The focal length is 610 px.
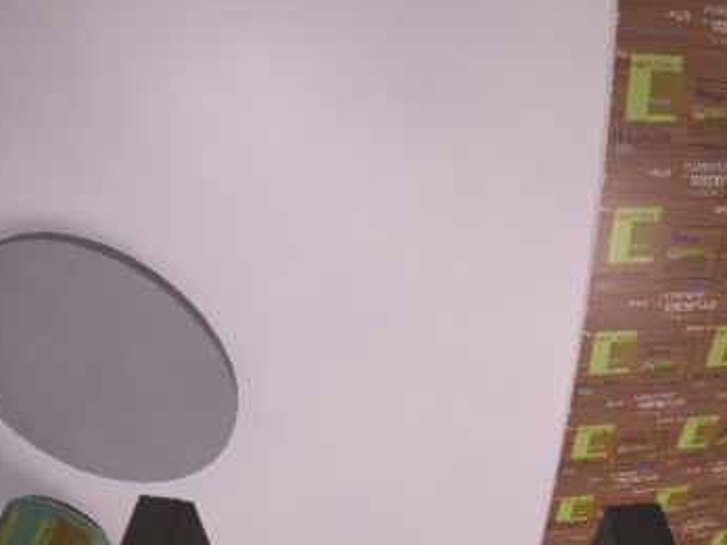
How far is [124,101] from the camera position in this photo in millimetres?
128

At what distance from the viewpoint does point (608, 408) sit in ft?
3.245

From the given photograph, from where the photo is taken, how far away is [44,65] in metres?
0.123

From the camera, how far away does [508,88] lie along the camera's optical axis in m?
0.121

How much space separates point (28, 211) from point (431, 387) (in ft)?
0.394

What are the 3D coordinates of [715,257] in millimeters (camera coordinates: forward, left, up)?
(811, -525, 27)

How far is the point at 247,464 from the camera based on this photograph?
19.2 cm

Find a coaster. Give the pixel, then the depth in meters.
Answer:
(95, 358), 0.166 meters

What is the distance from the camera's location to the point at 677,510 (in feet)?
3.790

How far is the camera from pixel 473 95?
0.123m

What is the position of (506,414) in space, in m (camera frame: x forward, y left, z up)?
(0.172, -0.042, -0.042)

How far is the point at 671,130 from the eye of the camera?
715mm
